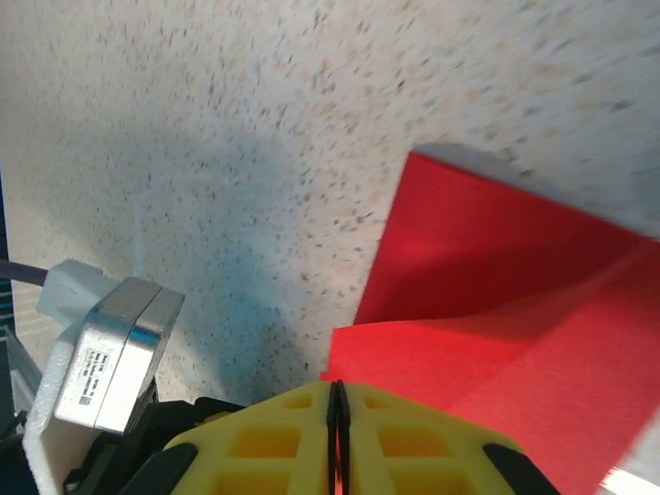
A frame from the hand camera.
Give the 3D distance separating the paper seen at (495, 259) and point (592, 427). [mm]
54

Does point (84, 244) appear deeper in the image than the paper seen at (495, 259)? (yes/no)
yes

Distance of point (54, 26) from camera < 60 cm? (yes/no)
yes

